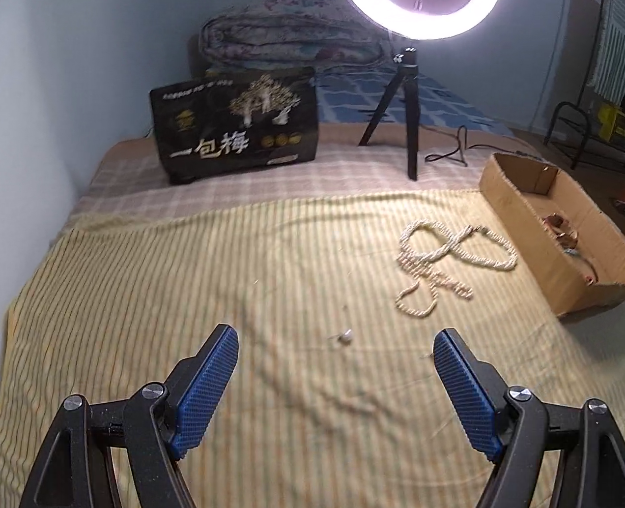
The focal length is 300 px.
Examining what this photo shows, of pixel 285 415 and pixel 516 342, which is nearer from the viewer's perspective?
pixel 285 415

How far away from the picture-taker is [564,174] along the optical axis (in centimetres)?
36.4

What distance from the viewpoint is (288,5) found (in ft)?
2.62

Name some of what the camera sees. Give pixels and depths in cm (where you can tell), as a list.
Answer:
- folded quilt [293, 39]: 90.4 cm
- open cardboard box [528, 208]: 28.2 cm
- small white bead [346, 336]: 24.4 cm
- long cream bead necklace [437, 254]
- striped yellow bedspread [184, 294]: 26.8 cm
- black printed bag [236, 121]: 38.3 cm

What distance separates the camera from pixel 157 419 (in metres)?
0.06

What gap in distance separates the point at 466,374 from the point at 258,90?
40.4cm

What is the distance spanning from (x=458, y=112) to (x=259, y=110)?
0.68 meters

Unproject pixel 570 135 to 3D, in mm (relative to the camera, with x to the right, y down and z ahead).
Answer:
(2073, -967, 1642)

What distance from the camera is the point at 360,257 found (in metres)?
0.31

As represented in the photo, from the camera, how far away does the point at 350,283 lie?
0.29m

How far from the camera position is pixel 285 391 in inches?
8.28

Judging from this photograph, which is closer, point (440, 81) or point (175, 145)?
point (175, 145)

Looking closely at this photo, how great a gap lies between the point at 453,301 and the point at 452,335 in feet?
0.62

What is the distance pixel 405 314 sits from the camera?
26.0 centimetres

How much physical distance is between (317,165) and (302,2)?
0.84 meters

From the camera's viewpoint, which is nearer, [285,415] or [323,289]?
[285,415]

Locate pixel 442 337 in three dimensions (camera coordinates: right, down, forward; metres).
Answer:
(0.048, 0.031, 0.101)

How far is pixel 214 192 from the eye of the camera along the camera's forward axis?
1.282ft
